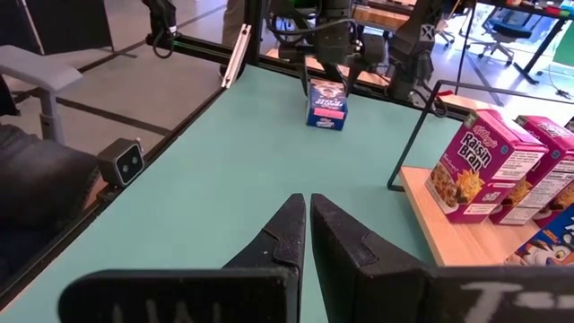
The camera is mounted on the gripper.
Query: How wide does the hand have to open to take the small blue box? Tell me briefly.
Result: Maybe 7.0 cm.
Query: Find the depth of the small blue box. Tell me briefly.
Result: Close to 54.3 cm.
